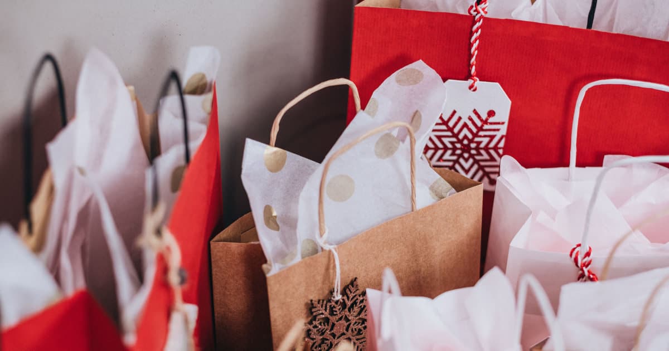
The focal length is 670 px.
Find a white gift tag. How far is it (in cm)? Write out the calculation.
Position in the image: (471, 131)
Endpoints: (465, 174), (478, 82)
Size in the image = √((478 - 465)² + (174 - 82)²) = 93 px
Real size ≈ 9.0 cm
Depth = focal length · real size / size in the image = 670 · 9.0 / 93 = 64.8 cm
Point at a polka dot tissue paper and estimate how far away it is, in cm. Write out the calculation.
Position in the image: (352, 173)
Endpoints: (257, 235), (444, 101)
Size in the image = √((444 - 257)² + (235 - 101)²) = 230 px
Real size ≈ 18.4 cm
Depth = focal length · real size / size in the image = 670 · 18.4 / 230 = 53.6 cm
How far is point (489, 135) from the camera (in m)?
0.645
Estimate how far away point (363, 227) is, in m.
0.533
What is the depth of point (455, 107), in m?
0.632
